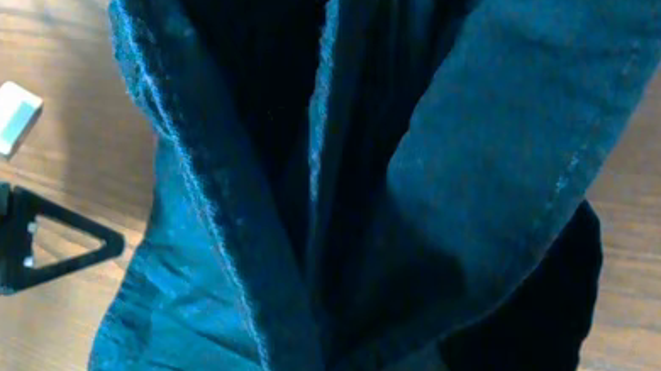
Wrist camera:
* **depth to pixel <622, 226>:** 12.1 inches
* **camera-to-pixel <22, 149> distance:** 19.2 inches
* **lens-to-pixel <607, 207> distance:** 12.3 inches
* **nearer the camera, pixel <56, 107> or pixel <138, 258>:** pixel <138, 258>
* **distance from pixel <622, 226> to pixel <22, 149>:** 18.8 inches
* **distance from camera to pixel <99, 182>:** 17.6 inches
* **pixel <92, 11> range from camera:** 19.1 inches
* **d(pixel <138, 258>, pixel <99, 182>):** 3.1 inches
